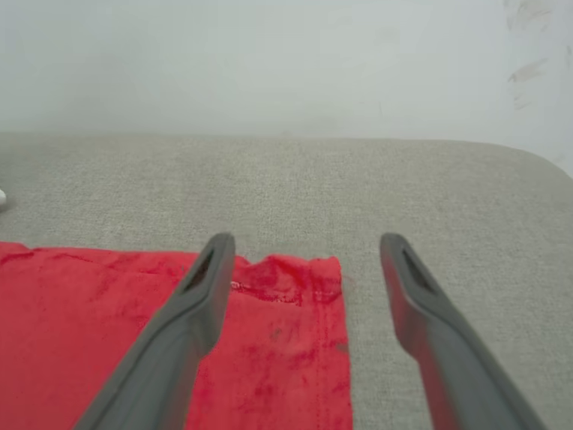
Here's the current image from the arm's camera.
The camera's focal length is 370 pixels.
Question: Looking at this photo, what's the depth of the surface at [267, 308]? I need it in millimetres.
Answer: 211

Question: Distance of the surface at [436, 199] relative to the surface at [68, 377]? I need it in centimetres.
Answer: 29.2

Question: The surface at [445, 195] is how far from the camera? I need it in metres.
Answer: 0.320

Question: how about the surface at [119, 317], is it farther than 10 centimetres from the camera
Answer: yes

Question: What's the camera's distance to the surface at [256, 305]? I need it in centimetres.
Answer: 21.1

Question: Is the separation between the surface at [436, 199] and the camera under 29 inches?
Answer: yes

